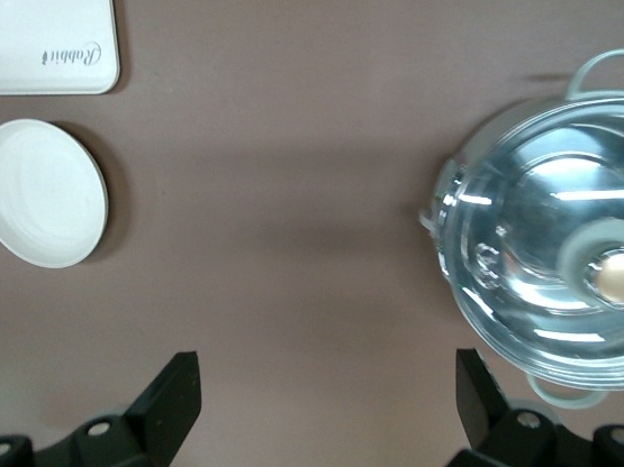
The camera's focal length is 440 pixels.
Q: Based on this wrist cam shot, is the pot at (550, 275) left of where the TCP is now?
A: No.
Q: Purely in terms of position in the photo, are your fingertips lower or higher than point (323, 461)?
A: The fingertips are higher in the photo.
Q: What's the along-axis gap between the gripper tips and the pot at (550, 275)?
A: Around 24.1 cm to go.
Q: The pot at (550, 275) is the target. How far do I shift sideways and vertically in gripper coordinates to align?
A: Move 19.6 cm to the right and 4.1 cm down.
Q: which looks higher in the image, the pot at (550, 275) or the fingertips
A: In the image, the pot at (550, 275) appears higher than the fingertips.
